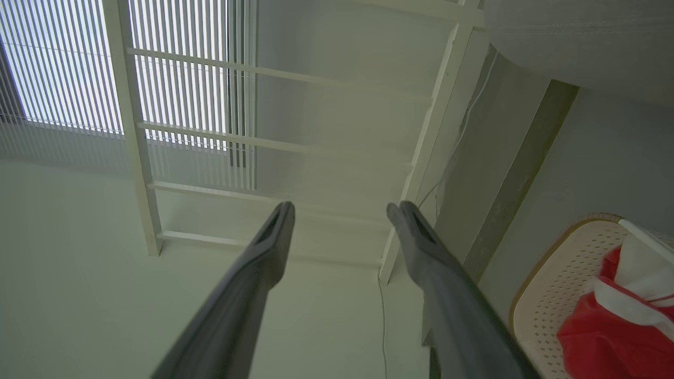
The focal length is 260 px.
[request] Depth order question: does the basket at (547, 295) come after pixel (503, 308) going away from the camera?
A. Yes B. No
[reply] B
